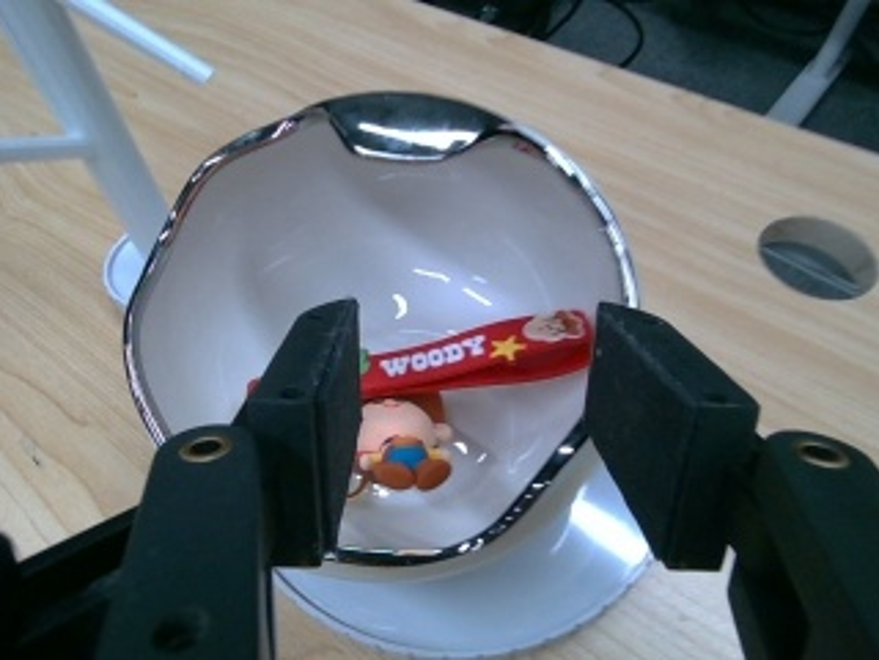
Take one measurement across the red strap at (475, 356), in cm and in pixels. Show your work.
Actual span ≈ 1.8 cm
Edges: (472, 329), (480, 386)
Apparent span = √((480 − 472)² + (386 − 329)²) = 58 px
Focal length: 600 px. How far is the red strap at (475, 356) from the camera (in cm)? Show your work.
Distance from the camera = focal length × actual span / apparent span = 600 × 1.8 / 58 = 18.6 cm
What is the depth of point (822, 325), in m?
0.247
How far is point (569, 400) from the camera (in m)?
0.174
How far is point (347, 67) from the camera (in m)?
0.367
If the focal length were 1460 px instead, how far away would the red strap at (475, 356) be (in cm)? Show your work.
Distance from the camera = focal length × actual span / apparent span = 1460 × 1.8 / 58 = 45.3 cm
